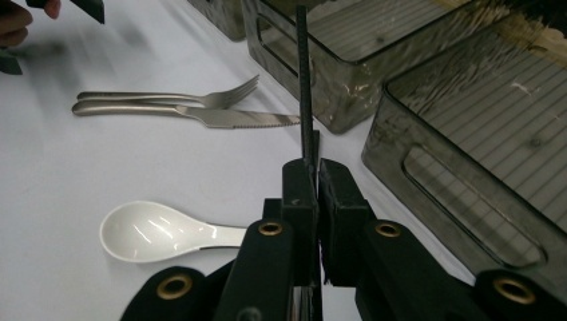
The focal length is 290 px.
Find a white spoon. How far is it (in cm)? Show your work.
Location: (150, 233)
Endpoints: (173, 209), (173, 257)
Apparent size = 257 - 209 = 48 px
Physical size ≈ 3.3 cm
Depth = focal length × physical size / apparent size = 290 × 3.3 / 48 = 19.9 cm
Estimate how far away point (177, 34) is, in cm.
35.2
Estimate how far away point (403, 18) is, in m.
0.345
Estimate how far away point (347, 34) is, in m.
0.331
